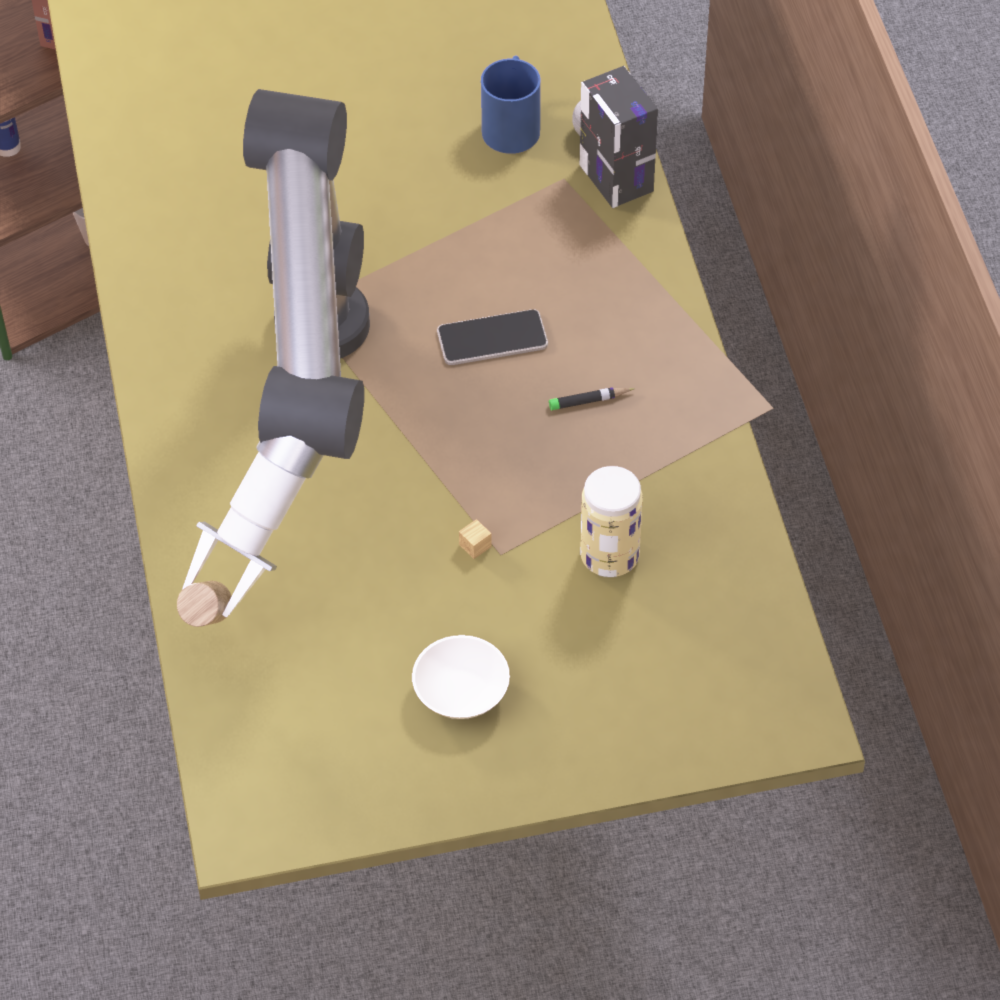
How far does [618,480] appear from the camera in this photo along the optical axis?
11.273ft

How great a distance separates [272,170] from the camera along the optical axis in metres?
3.388

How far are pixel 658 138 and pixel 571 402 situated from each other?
4.827 ft

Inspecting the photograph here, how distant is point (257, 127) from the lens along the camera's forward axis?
3380 mm

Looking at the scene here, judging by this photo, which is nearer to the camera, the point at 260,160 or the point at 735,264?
the point at 260,160

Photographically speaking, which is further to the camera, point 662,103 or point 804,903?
point 662,103

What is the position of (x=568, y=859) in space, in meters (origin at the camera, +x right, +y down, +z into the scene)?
(0.103, 0.538, 4.160)

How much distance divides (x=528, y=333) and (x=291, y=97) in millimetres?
532

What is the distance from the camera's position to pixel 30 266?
4848 mm

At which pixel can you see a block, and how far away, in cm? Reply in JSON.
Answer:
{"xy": [475, 539], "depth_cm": 352.6}

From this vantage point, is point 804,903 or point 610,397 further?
point 804,903

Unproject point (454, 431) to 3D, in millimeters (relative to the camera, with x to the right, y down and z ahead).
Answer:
(-60, -90, 3666)

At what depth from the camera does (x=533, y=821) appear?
3316 mm

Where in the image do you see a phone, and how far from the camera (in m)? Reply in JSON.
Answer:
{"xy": [492, 337], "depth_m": 3.750}

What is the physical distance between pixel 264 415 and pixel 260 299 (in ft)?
1.761

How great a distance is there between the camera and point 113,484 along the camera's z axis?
15.039 ft

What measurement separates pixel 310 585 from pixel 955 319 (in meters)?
0.943

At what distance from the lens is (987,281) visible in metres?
3.603

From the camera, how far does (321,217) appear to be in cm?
337.1
